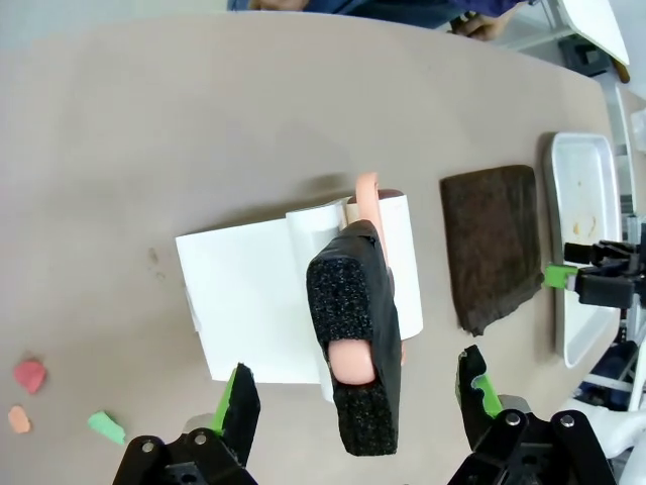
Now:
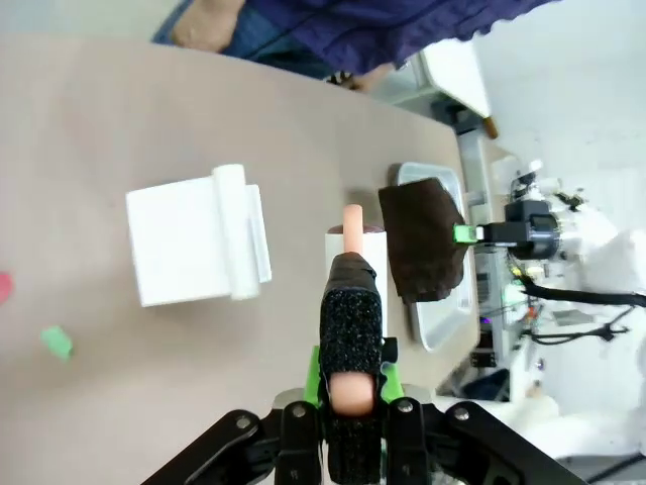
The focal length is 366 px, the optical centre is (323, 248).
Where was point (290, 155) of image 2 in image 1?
[416, 139]
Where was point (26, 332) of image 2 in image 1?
[70, 419]
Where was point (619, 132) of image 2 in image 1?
out of view
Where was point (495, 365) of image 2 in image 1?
[625, 340]
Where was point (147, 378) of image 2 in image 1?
hidden
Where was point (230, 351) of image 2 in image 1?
[333, 412]
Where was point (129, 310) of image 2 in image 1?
[196, 385]
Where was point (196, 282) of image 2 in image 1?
[278, 365]
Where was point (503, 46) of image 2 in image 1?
out of view
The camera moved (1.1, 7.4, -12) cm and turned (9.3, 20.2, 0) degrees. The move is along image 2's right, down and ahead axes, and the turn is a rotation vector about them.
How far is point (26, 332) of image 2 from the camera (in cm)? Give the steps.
Same point in image 1: (70, 419)
Lens distortion: too large to triangulate
Estimated depth ≈ 21.7 cm
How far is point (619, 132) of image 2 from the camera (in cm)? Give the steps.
Same point in image 1: out of view, so can't triangulate
Estimated depth ≈ 231.8 cm
